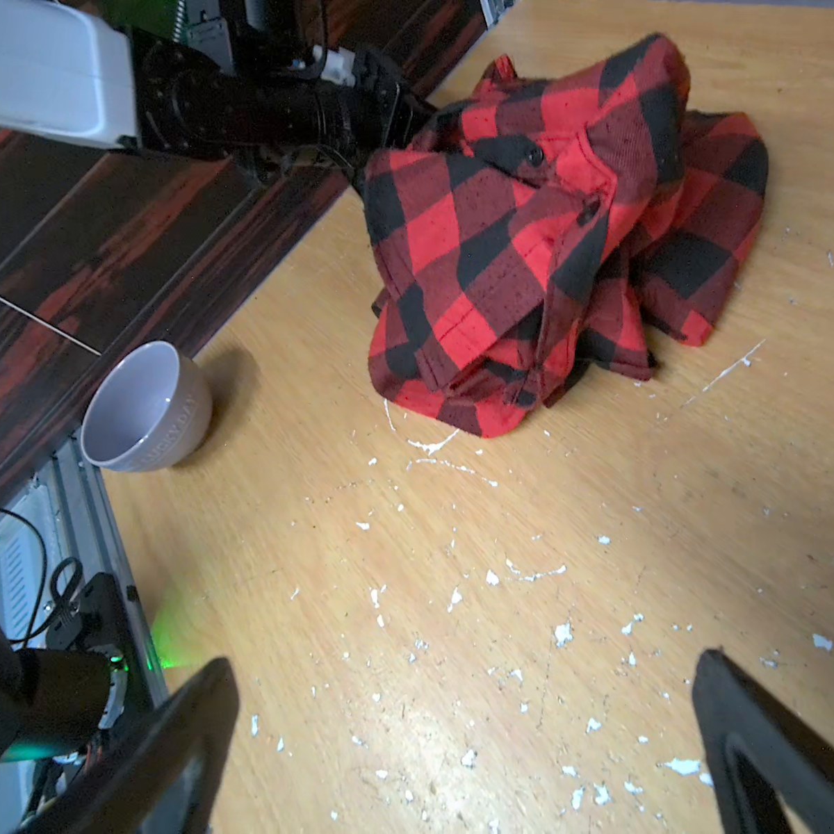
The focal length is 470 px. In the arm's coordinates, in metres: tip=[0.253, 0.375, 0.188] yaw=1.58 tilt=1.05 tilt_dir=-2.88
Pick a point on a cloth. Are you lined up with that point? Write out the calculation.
Cloth: pixel (565, 213)
Going straight down, the gripper lands at: (589, 691)
Gap right in the image ≈ 0.036 m (measured in the arm's xy plane; from this camera angle, the point appears left of the landing spot)
Gap up in the image ≈ 0.184 m
Image right, in the arm's axes = (cos(yaw), sin(yaw)) = (cos(1.58), sin(1.58)) = (-0.009, 1.000)
Image up, in the arm's axes = (-sin(yaw), cos(yaw)) = (-1.000, -0.009)
Move = gap right * image right + gap up * image up = 0.036 * (-0.009, 1.000) + 0.184 * (-1.000, -0.009) = (-0.184, 0.034) m
Target = tip + move = (0.253, 0.375) + (-0.184, 0.034) = (0.069, 0.409) m
Distance to move = sqrt((-0.184)^2 + 0.034^2) = 0.187 m
Lined up (within 0.02 m)? 0.187 >= 0.02, so no
